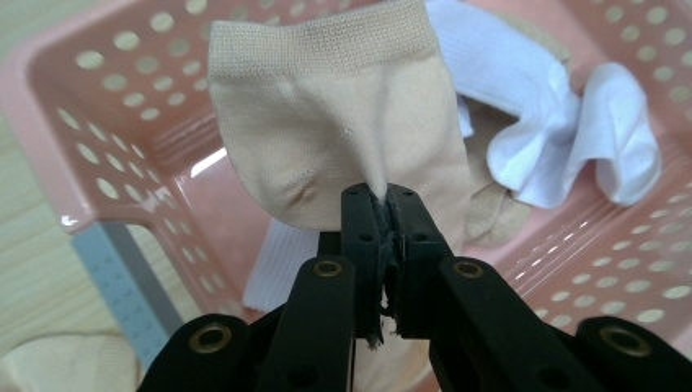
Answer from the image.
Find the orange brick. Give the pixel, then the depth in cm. There isn't an orange brick in this view.
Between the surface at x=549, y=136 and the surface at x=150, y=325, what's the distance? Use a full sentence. The 3D distance between the surface at x=549, y=136 and the surface at x=150, y=325 comes to 20.0 centimeters.
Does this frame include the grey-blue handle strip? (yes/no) Yes.
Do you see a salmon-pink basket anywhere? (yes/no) Yes.
